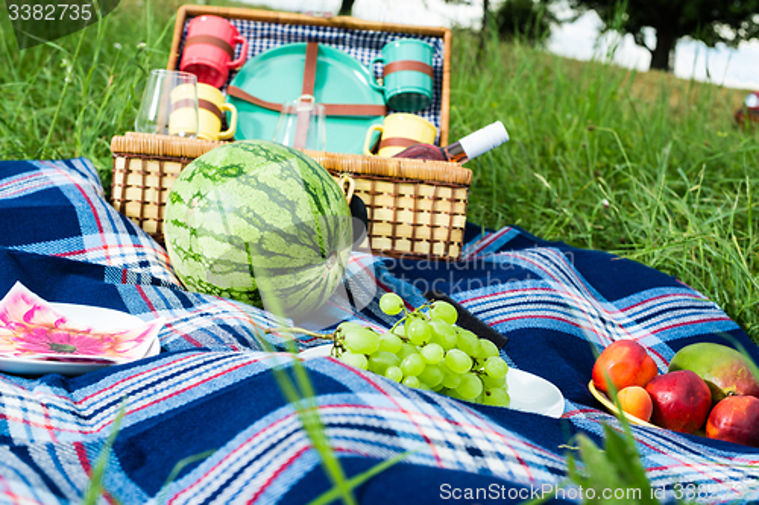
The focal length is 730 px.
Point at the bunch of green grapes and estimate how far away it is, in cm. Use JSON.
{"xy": [427, 352], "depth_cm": 54.2}
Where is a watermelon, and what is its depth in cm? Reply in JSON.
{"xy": [258, 228], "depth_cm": 66.9}
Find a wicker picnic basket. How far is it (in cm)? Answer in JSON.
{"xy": [378, 182], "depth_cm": 89.0}
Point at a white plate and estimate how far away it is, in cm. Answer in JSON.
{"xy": [518, 387], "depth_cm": 60.3}
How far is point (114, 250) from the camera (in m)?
0.781
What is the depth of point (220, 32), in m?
1.189
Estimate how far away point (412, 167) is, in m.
0.882
